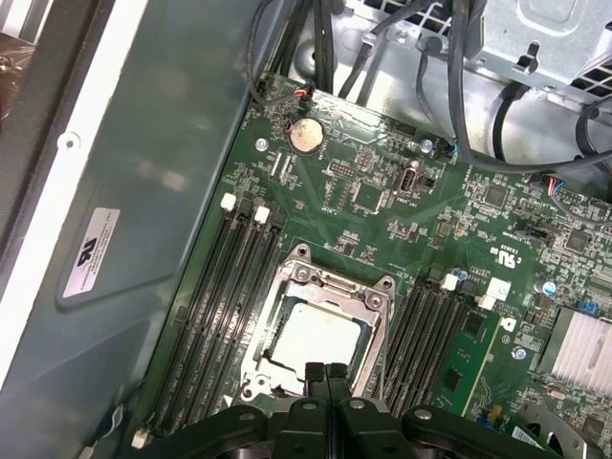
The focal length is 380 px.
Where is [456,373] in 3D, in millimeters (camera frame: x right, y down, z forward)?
(87, 80, 215)

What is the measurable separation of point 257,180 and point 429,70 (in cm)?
13.3

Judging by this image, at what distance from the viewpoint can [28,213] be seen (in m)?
0.083

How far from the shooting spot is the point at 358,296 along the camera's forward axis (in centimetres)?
22.8

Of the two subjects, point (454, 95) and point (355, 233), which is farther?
point (355, 233)

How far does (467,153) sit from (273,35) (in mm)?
136

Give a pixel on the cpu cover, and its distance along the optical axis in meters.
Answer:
[335, 285], 0.227 meters

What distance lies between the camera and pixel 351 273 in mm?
232

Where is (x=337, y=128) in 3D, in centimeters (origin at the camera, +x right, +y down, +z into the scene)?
(2.0, -6.4, 23.2)

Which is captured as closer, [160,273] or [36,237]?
[36,237]

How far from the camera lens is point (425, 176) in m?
0.223

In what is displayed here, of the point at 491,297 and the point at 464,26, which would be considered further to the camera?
the point at 491,297

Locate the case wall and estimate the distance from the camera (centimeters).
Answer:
(144, 190), 14.4 centimeters

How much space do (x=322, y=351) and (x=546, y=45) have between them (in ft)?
0.606

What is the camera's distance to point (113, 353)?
0.587 ft

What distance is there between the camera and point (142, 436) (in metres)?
0.214

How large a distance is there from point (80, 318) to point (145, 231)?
0.043 meters

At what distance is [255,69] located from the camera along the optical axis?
0.221 m

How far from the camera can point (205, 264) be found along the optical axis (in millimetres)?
228
